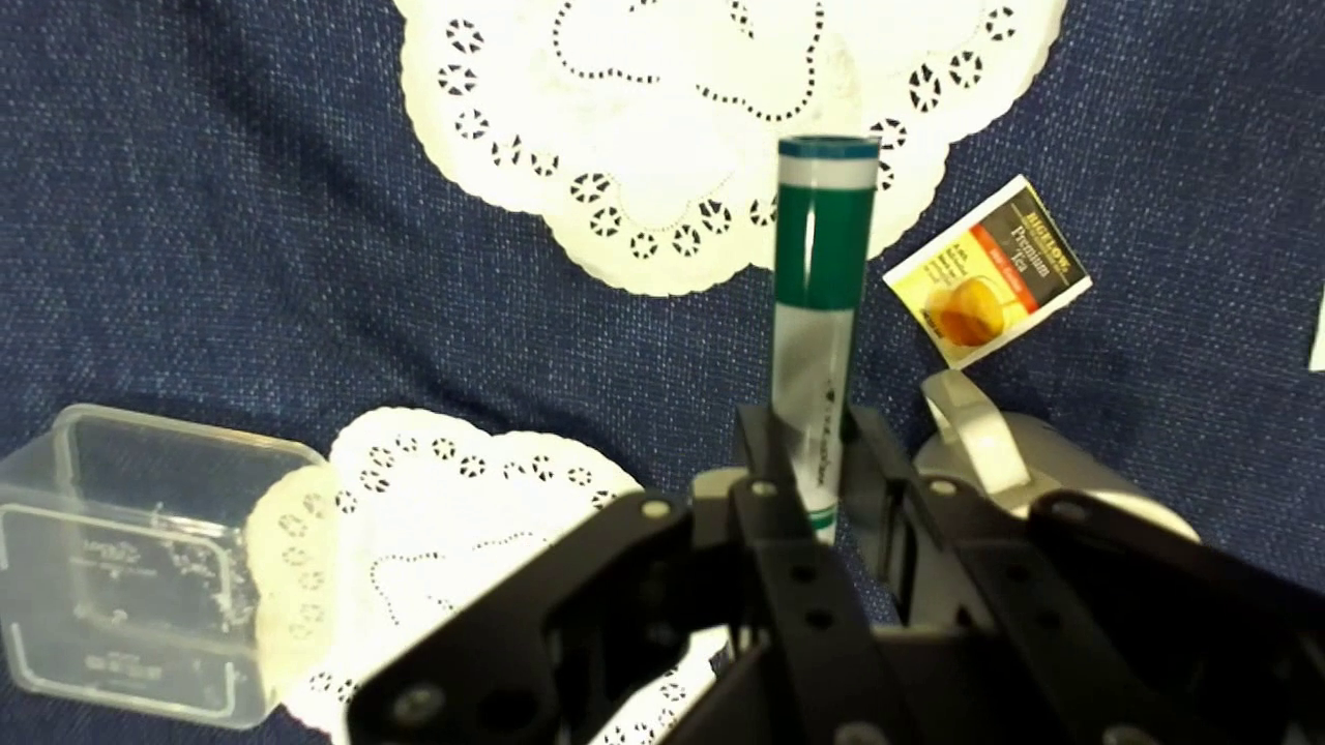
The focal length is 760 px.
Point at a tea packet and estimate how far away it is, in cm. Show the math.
Location: (983, 273)
Opposite edges: (952, 225), (1030, 329)
Size in the image = √((1030 − 952)² + (329 − 225)²) = 130 px
Physical size ≈ 5.6 cm
Distance from the camera = focal length × physical size / size in the image = 760 × 5.6 / 130 = 32.7 cm
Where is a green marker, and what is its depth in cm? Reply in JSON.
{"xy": [817, 331], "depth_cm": 15.3}
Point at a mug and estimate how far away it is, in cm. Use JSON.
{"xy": [1066, 470], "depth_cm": 27.2}
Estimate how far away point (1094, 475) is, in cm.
27.0
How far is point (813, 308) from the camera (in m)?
0.151
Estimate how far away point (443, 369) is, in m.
0.341
